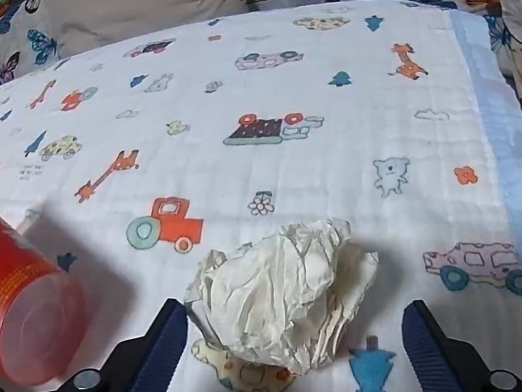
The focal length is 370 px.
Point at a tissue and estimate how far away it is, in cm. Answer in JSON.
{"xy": [279, 300], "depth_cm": 10.0}
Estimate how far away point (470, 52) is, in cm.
24.6
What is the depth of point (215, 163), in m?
0.206
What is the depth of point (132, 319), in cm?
15.2
